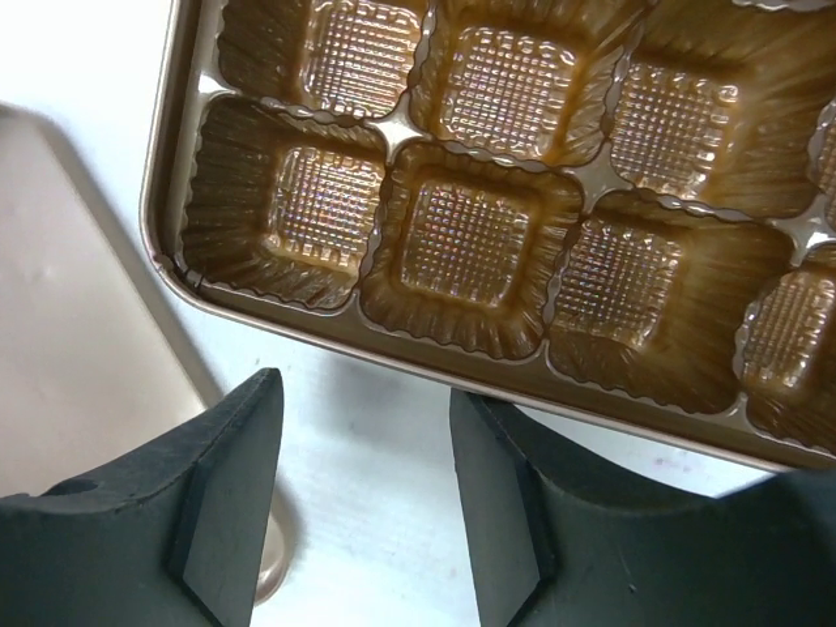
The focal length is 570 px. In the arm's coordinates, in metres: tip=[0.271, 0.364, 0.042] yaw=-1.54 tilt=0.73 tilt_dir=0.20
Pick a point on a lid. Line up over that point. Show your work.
Lid: pixel (12, 365)
Going straight down, the gripper lands at: (380, 355)
Error right in the image ≈ -0.129 m
Error up in the image ≈ -0.007 m
Image right, in the arm's axes = (cos(yaw), sin(yaw)) = (cos(-1.54), sin(-1.54)) = (0.031, -1.000)
Image up, in the arm's axes = (-sin(yaw), cos(yaw)) = (1.000, 0.031)
Move = error right × image right + error up × image up = -0.129 × (0.031, -1.000) + (-0.007) × (1.000, 0.031) = (-0.011, 0.129) m
Goal = tip + move = (0.271, 0.364) + (-0.011, 0.129) = (0.260, 0.493) m
Length of the move = √((-0.011)² + 0.129²) = 0.129 m
Lined up before the move (within 0.02 m)? 0.129 ≥ 0.02, so no
